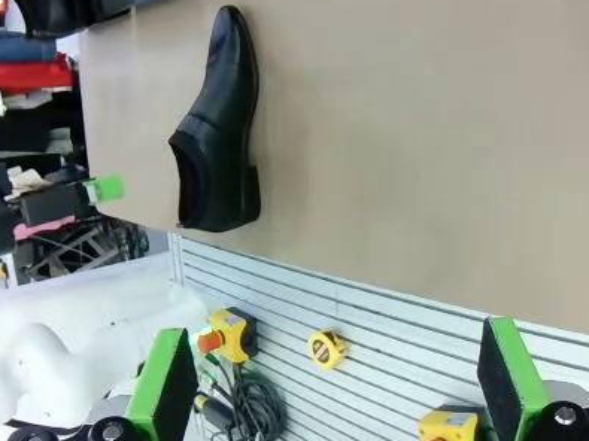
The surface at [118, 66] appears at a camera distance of 92.4 cm.
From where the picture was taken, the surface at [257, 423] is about 102.1 cm away.
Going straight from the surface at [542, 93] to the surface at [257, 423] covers 85.8 cm.
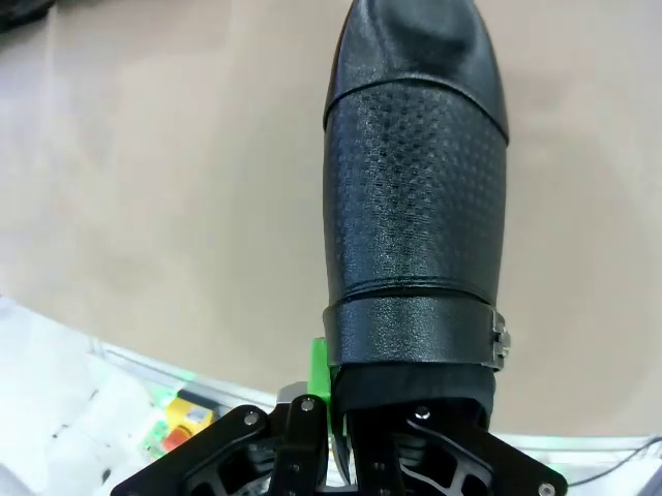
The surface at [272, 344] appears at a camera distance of 30.0 cm.
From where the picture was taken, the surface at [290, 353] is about 29.9 cm away.
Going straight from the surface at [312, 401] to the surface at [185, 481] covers 4.4 cm.
